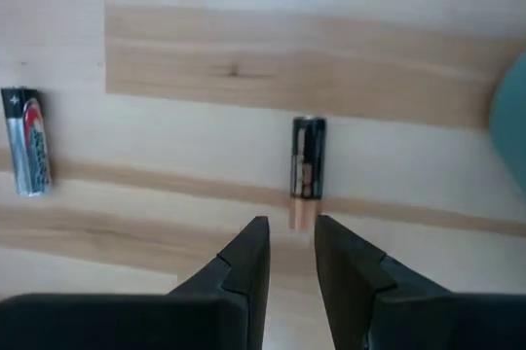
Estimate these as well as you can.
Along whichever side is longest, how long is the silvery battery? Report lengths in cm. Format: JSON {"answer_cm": 5.0}
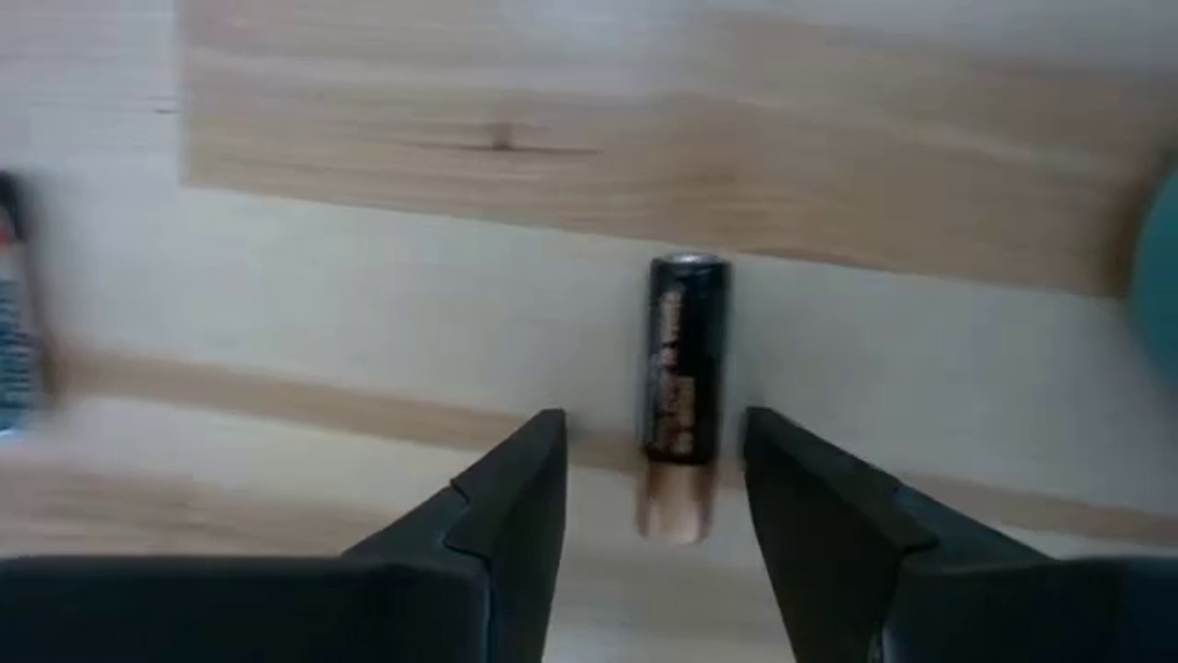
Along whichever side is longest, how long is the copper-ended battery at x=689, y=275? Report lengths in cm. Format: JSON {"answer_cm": 5.4}
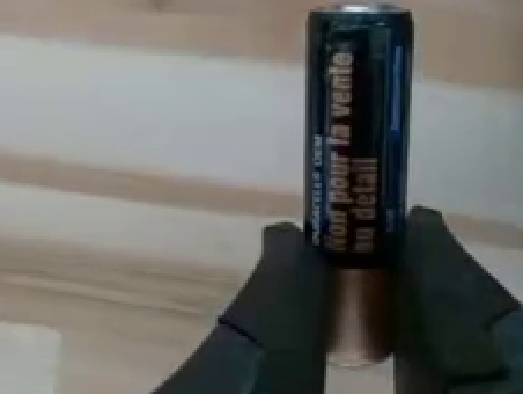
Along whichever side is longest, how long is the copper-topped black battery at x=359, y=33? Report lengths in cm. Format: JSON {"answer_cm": 4.1}
